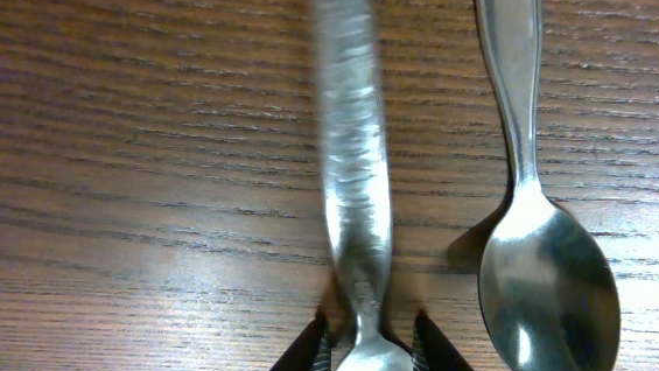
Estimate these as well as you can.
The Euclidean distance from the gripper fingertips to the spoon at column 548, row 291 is 44 mm.
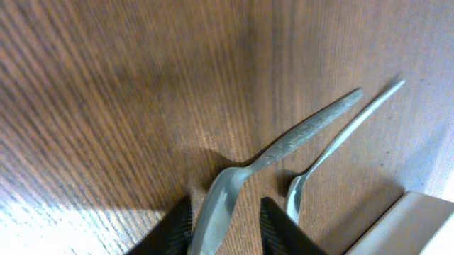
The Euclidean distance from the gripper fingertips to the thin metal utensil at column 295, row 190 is 53 mm.
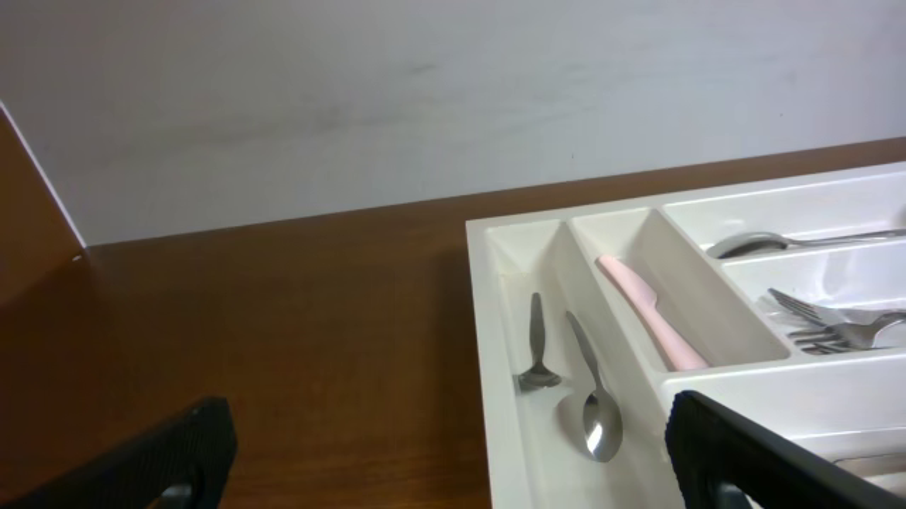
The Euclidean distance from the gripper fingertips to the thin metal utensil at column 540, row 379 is 231 mm.
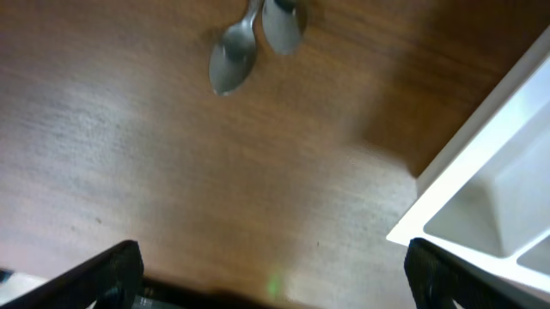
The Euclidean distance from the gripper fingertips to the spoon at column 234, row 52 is 127 mm.
